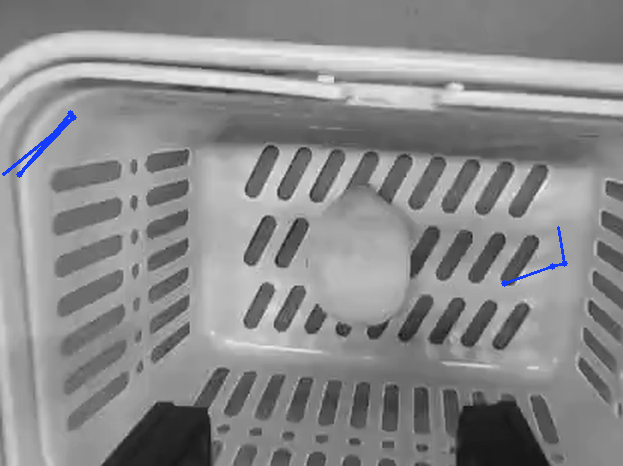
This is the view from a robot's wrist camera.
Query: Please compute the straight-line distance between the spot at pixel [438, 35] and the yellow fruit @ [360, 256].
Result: 146 millimeters
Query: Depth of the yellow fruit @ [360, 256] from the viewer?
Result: 336 millimeters
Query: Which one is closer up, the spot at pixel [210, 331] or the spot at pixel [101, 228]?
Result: the spot at pixel [101, 228]
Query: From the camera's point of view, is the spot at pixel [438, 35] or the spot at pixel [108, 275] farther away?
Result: the spot at pixel [438, 35]
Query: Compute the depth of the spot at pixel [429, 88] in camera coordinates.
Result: 198 millimeters
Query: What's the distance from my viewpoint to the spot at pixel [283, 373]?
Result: 399 millimeters
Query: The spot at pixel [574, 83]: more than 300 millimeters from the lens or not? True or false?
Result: false
